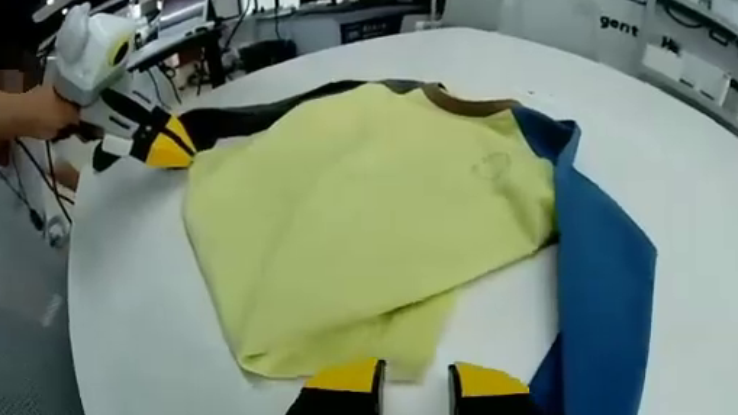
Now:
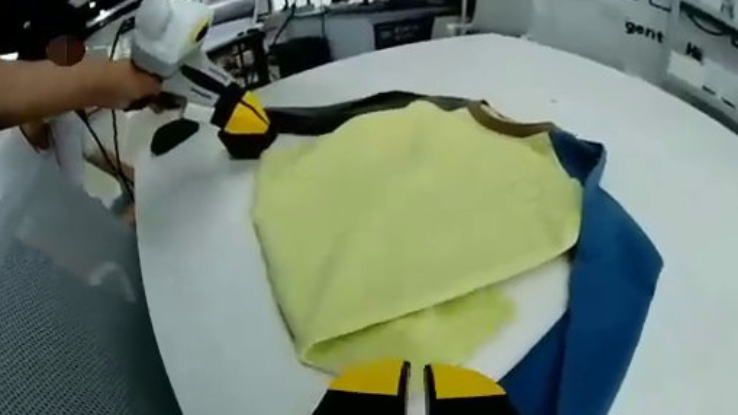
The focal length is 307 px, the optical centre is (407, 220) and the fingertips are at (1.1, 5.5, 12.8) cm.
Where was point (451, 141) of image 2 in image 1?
[403, 124]
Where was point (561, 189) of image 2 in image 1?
[529, 171]
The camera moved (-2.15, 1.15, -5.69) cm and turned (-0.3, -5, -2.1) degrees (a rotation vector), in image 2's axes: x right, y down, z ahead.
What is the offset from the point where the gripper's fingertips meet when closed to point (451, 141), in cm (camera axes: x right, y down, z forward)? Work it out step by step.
Same point in image 1: (403, 124)
Lens distortion: too large to triangulate
Depth ≈ 32.3 cm
Right of the camera ≈ 4.8 cm
Down from the camera ≈ -8.6 cm
Offset = (right, down, depth) - fingertips = (4.8, -8.6, 32.3) - (1.1, 5.5, 12.8) = (3.7, -14.1, 19.5) cm
Between the fingers? no
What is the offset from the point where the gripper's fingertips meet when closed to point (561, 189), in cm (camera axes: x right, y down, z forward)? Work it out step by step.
Same point in image 1: (529, 171)
Lens distortion: too large to triangulate
Depth ≈ 25.4 cm
Right of the camera ≈ 14.0 cm
Down from the camera ≈ -2.9 cm
Offset = (right, down, depth) - fingertips = (14.0, -2.9, 25.4) - (1.1, 5.5, 12.8) = (12.9, -8.4, 12.6) cm
Between the fingers? no
